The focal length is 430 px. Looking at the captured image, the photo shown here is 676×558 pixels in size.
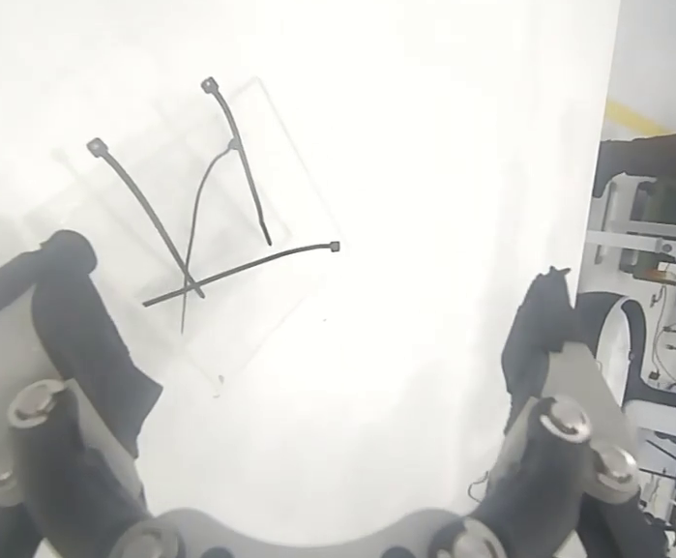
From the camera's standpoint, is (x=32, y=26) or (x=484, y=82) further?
(x=484, y=82)

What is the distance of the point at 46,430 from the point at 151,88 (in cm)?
15.2

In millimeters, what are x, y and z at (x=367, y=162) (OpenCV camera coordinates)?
(19, -75, 274)

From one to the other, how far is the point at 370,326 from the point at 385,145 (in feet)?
0.408

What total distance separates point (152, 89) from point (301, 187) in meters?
0.092

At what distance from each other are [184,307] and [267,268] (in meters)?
0.050

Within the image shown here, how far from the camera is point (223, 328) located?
225 millimetres

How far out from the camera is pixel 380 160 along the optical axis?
0.926 feet

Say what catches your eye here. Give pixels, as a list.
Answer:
- clear plastic sheet (293,183)

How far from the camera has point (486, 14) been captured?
0.329 m

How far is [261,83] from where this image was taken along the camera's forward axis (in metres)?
0.212

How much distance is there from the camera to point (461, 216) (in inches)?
14.28

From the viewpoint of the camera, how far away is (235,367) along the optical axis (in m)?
0.234

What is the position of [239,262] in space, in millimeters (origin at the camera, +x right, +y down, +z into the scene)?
(-52, -9, 223)

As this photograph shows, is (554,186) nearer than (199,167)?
No

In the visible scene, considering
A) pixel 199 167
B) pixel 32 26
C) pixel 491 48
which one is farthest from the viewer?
pixel 491 48

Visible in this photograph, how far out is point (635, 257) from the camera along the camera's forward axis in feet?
9.362

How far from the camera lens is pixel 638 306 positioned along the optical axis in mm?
2261
